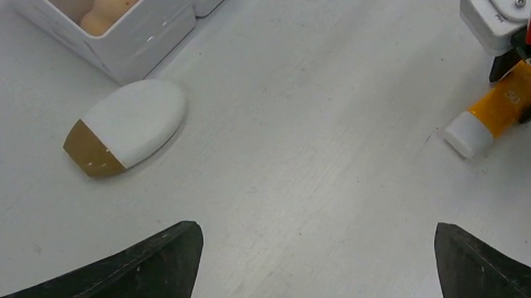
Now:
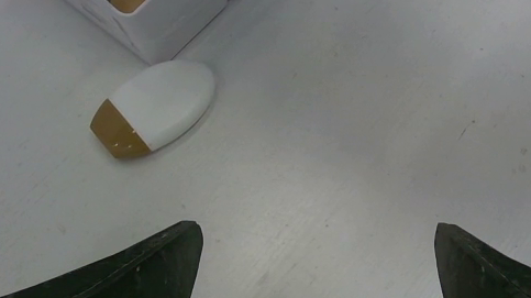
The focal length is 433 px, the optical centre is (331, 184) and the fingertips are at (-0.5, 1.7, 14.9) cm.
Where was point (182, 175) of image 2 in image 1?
[157, 191]
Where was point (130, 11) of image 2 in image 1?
[100, 34]
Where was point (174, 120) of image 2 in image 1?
[147, 137]
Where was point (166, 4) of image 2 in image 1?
[135, 26]
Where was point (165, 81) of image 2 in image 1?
[137, 100]
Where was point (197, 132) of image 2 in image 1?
[170, 149]
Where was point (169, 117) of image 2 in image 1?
[142, 134]
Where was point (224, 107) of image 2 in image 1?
[196, 123]
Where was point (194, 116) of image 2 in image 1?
[166, 133]
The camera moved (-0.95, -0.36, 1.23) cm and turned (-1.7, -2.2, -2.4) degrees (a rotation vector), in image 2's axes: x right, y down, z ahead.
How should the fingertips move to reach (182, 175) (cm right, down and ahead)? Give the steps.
Match in image 1: (157, 191)
Lens distortion: small
With the camera's turn undone = (157, 191) rotated by (1.7, 2.2, 2.4) degrees = (176, 171)
Parallax in x = 176 - 182 = -6 px, too small to triangulate
Estimated depth: about 33.6 cm
Right of the camera = (x - centre x) * depth / focal length = (182 - 331) * 33.6 / 433 = -11.6 cm
Down from the camera = (y - centre y) * depth / focal length = (175 - 184) * 33.6 / 433 = -0.7 cm
Offset = (right, down, depth) - fingertips = (-11.6, -0.7, 33.6) - (-0.5, 1.7, 14.9) = (-11.1, -2.4, 18.7) cm
If I closed now, would that point be between the fingertips? no
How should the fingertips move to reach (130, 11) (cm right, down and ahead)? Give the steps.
Match in image 1: (100, 34)
Lens distortion: small
With the camera's turn undone = (100, 34) rotated by (1.7, 2.2, 2.4) degrees = (125, 13)
Parallax in x = 125 - 130 = -5 px, too small to triangulate
Estimated depth: about 31.0 cm
Right of the camera: about -14.6 cm
Down from the camera: about -12.5 cm
Offset = (right, down, depth) - fingertips = (-14.6, -12.5, 31.0) - (-0.5, 1.7, 14.9) = (-14.1, -14.2, 16.1) cm
If I closed now, would that point be between the fingertips? no
